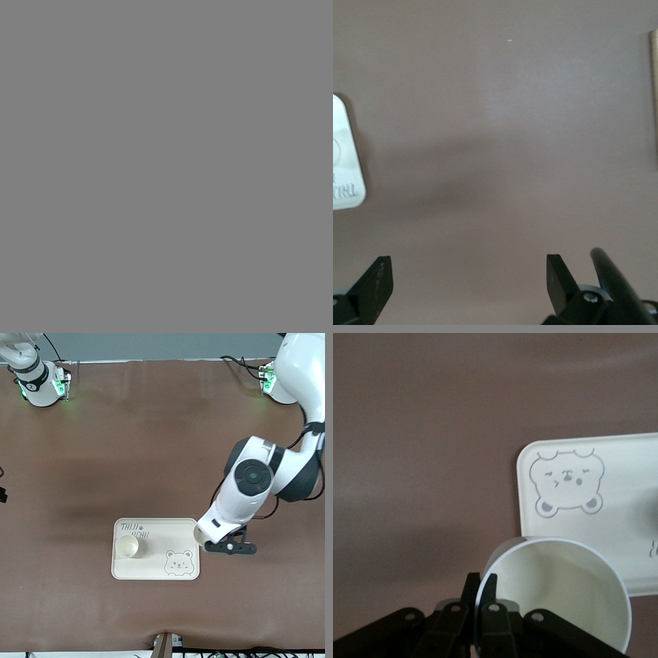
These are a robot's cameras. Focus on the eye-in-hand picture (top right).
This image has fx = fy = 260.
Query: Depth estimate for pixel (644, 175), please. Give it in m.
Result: Somewhere near 0.478 m.
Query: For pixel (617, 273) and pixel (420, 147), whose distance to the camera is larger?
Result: I think pixel (420, 147).
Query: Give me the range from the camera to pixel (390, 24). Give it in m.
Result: Roughly 0.449 m.
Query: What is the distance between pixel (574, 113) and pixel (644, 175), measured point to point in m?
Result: Looks like 0.170 m.
